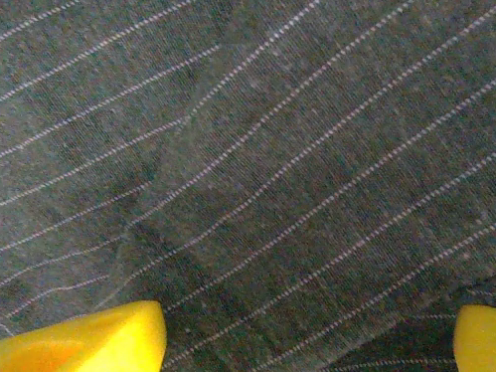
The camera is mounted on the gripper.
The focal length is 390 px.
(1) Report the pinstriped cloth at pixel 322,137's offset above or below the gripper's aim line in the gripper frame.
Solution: 1.6 in up
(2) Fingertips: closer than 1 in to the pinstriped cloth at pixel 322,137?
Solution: no
